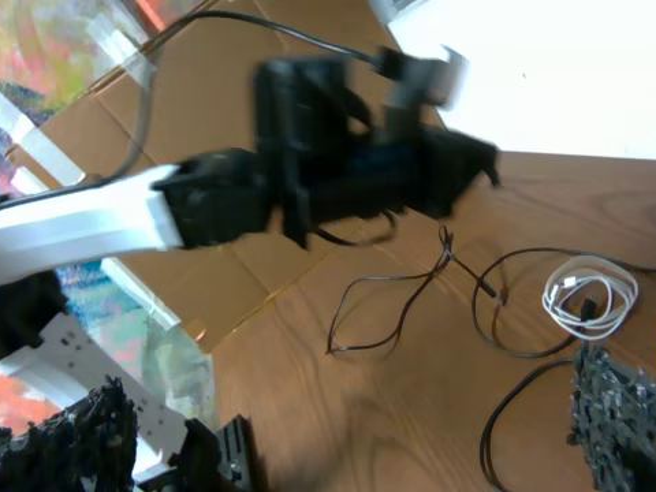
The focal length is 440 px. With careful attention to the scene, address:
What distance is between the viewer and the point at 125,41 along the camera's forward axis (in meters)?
0.879

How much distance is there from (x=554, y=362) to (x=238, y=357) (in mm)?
657

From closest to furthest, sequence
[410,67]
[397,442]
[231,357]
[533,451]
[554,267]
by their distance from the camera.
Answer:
[410,67] → [533,451] → [397,442] → [554,267] → [231,357]

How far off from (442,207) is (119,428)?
0.963ft

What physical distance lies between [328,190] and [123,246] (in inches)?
6.31

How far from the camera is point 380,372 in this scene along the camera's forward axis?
64.2 cm

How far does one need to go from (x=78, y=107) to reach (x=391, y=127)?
2.591 ft

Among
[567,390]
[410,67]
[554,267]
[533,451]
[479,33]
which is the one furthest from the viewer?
[479,33]

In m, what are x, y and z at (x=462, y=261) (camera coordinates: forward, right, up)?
(0.730, 0.223, -0.026)

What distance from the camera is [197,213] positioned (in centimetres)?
31.6

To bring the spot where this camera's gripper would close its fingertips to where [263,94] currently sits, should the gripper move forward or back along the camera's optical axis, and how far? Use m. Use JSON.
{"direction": "forward", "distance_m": 0.208}

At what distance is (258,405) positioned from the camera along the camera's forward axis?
0.767 m

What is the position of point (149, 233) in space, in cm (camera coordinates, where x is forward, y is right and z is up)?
(32.8, -13.1, 1.0)

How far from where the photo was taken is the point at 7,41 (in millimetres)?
829

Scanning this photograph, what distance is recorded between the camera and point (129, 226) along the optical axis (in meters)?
0.327

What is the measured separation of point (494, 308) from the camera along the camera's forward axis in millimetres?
603

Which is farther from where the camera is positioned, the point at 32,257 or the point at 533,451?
the point at 533,451

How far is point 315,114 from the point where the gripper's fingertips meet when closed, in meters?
0.233

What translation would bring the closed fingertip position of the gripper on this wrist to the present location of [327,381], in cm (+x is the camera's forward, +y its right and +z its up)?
(60.4, -0.2, -18.0)

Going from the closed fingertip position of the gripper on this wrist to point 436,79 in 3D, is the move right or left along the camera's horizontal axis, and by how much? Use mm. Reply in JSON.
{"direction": "right", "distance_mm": 81}

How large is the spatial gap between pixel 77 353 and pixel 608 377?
1.533 ft

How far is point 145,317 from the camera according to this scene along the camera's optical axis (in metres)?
1.033

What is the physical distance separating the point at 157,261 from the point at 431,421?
720mm

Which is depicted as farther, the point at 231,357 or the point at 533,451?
the point at 231,357

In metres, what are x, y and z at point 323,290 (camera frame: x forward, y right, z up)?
(0.959, -0.010, -0.095)

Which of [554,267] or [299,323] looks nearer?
[554,267]

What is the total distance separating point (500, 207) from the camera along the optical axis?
0.791 metres
